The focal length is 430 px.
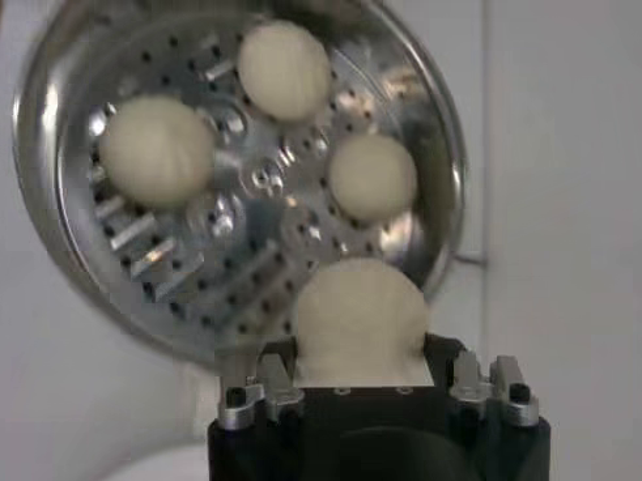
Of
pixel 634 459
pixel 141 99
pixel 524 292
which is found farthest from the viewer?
pixel 524 292

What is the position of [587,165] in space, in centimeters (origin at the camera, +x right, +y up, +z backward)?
(30.8, 8.7, -48.0)

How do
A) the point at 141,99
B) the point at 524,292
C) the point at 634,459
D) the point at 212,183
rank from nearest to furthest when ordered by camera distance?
the point at 141,99 < the point at 212,183 < the point at 634,459 < the point at 524,292

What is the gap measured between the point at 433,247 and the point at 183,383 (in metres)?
0.293

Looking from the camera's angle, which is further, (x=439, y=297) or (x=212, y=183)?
(x=439, y=297)

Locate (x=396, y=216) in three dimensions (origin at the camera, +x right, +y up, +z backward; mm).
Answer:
(64, 20, -362)

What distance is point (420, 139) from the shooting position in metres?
0.366

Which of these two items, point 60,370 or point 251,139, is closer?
point 251,139

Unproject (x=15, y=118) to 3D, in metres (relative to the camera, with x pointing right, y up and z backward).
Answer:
(-0.165, 0.066, -0.241)

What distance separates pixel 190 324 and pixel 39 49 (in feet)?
0.629

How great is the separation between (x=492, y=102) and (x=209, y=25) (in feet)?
1.467

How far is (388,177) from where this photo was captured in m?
0.346

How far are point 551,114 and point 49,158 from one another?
543 mm

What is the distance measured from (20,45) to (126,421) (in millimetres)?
392

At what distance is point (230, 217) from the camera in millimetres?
338

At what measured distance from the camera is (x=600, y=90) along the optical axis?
47.4 centimetres

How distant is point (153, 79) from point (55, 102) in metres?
0.079

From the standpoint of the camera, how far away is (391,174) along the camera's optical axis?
34.6 cm

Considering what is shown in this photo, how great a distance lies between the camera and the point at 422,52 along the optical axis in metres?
0.345

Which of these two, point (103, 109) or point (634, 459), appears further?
point (634, 459)

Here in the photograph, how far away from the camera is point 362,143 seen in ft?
1.168

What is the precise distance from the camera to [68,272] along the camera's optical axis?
0.250 m

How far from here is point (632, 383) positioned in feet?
1.315
